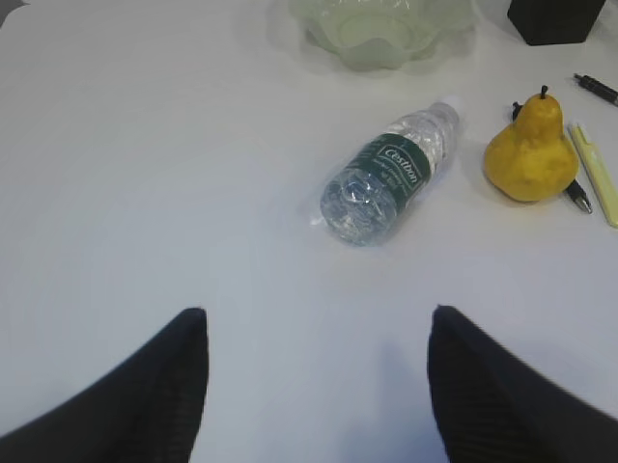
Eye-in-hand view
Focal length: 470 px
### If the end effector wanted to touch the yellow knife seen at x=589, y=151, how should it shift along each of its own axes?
10.2 inches to the right / 1.3 inches down / 13.6 inches forward

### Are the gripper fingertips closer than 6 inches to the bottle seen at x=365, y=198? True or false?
False

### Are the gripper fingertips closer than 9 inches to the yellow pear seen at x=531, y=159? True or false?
False

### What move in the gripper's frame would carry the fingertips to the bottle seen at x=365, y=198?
1.5 inches to the right / 1.8 inches down / 9.6 inches forward

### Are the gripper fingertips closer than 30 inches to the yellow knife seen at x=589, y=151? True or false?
True

